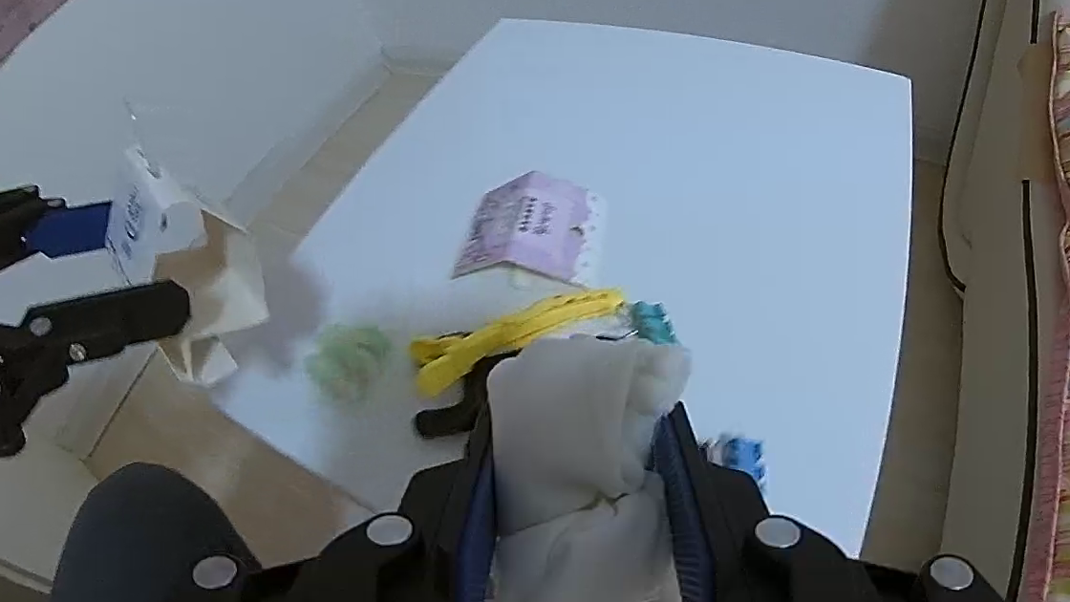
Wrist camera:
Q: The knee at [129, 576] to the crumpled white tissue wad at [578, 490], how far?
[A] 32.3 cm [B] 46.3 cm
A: [A] 32.3 cm
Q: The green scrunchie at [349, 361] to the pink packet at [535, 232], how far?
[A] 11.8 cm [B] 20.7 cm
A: [A] 11.8 cm
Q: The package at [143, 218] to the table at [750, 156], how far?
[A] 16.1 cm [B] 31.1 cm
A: [B] 31.1 cm
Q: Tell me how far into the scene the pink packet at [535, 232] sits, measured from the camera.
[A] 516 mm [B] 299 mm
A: [B] 299 mm
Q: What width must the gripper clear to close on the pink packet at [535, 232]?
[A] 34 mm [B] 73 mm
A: [B] 73 mm
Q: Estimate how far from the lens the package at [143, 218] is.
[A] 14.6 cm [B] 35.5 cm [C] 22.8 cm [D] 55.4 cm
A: [A] 14.6 cm
